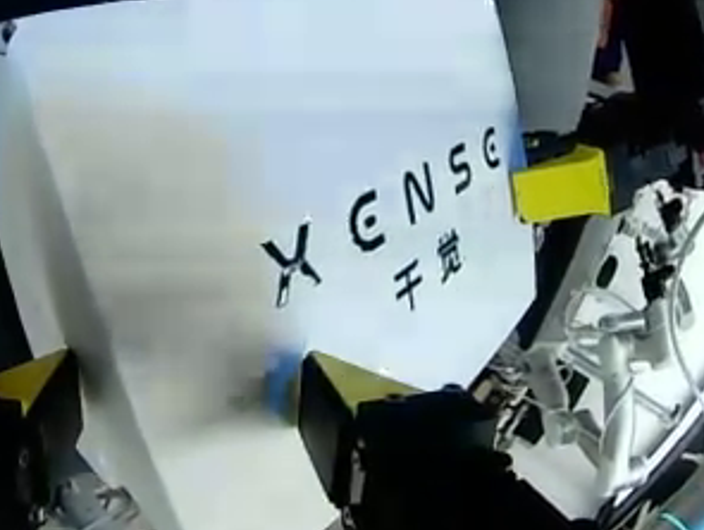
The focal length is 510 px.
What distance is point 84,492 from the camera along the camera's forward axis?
0.930 metres

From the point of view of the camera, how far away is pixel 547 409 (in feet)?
5.665

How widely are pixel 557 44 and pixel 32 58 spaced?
46.6 cm

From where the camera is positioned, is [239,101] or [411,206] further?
[411,206]

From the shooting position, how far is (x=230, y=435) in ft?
0.333

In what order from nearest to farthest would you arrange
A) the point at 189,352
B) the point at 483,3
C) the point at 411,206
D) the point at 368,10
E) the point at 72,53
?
the point at 72,53
the point at 189,352
the point at 368,10
the point at 411,206
the point at 483,3

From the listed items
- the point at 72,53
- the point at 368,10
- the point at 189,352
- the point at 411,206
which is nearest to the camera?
the point at 72,53

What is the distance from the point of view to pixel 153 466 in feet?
0.297

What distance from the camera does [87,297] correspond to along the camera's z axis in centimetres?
7.7

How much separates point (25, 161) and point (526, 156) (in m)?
0.211

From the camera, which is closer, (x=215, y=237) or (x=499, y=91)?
(x=215, y=237)

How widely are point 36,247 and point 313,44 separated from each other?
0.075m

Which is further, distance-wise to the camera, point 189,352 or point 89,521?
point 89,521

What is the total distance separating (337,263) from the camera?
0.387ft

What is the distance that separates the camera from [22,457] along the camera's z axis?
0.212 ft

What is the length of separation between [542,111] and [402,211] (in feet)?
1.251

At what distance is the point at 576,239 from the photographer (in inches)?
49.33

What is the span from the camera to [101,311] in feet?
0.252

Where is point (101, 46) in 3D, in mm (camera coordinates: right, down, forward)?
(-41, -36, 70)

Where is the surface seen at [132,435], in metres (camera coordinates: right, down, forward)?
(-0.041, 0.036, 0.090)

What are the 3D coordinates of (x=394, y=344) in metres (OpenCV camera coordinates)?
(0.013, 0.022, 0.142)
